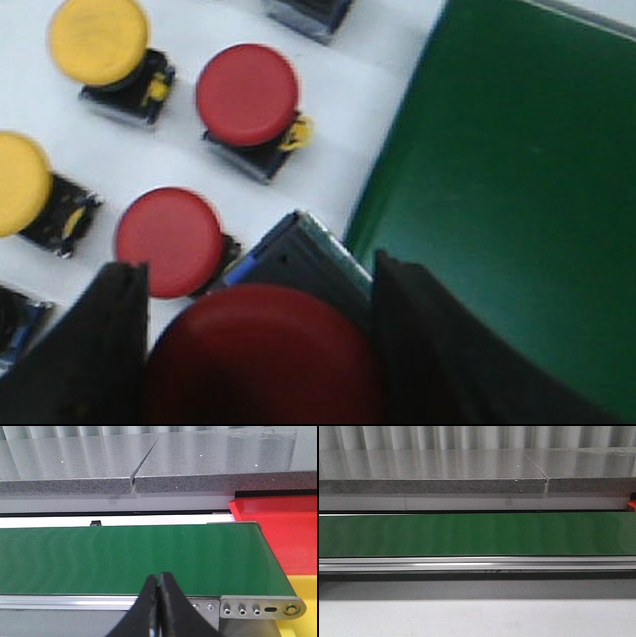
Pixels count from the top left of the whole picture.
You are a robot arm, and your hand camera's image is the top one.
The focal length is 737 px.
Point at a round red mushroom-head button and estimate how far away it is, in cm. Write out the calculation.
Position in the image: (265, 407)
Endpoints: (144, 411), (381, 411)
Apparent size = 381 - 144 = 237 px
True size ≈ 3.6 cm
Distance from the camera = focal length × true size / apparent size = 737 × 3.6 / 237 = 11.2 cm
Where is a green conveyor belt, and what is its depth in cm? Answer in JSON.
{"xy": [559, 222], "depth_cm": 25.7}
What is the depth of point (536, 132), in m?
0.27
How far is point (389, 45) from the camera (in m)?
0.35
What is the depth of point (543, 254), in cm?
25.5
